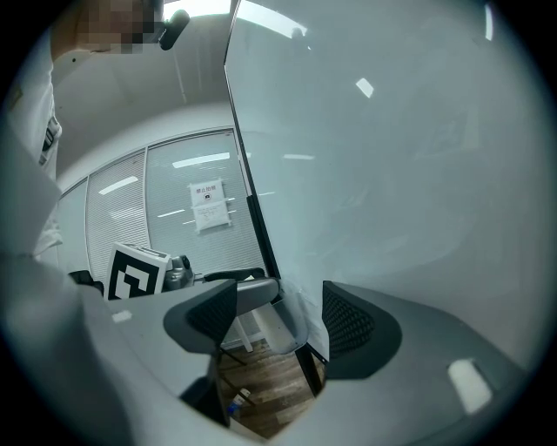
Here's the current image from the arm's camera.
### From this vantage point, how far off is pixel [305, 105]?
approximately 8.3 cm

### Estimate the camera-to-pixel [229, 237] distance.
approximately 120.5 cm

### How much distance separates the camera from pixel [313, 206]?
approximately 11.1 cm

